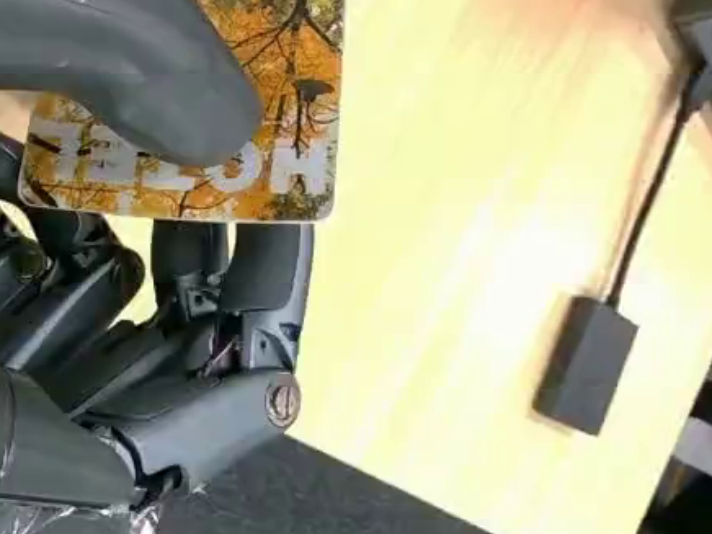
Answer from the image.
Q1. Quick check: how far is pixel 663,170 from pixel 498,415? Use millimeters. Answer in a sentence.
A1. I'd say 177 millimetres.

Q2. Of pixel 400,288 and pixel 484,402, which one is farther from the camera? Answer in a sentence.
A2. Pixel 484,402 sits farther back.

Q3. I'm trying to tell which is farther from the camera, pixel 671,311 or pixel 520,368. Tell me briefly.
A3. Looks like pixel 671,311.

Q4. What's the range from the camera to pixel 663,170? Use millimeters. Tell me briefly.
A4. Estimated at 449 millimetres.

